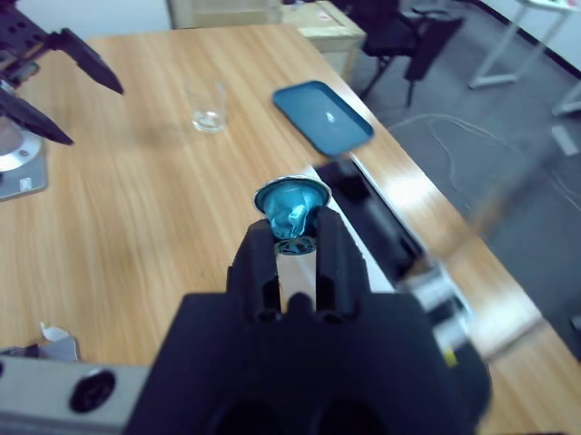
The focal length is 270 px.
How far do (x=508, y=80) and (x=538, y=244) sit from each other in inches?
75.46

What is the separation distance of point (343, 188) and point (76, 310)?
38.4 centimetres

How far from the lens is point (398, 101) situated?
209.1 centimetres

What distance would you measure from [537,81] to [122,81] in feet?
12.85

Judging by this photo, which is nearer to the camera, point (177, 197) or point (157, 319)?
point (157, 319)

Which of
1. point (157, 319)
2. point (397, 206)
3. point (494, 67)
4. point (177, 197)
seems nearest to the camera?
point (157, 319)

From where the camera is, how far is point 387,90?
84.20 inches

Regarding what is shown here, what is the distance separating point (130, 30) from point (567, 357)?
1258 mm

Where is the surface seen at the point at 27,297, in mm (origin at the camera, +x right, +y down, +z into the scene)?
(-364, 91, 353)

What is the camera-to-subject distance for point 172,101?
1.947ft

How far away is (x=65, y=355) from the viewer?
0.32 metres

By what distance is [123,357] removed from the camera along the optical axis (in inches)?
13.39

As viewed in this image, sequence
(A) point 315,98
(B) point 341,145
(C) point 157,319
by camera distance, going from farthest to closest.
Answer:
(A) point 315,98 → (B) point 341,145 → (C) point 157,319

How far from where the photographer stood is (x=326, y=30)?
4.068 feet

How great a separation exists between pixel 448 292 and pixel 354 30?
4.889 ft

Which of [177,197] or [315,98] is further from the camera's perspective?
[315,98]

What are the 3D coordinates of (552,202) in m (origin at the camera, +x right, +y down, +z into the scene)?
(1.769, -0.191, 1.838)

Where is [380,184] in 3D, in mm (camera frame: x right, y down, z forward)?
(179, -99, 582)

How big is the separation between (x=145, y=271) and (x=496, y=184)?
2.15 meters

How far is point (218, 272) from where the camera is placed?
41.9 cm

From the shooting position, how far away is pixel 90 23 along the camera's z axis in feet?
2.26

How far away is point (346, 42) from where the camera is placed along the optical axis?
1279mm
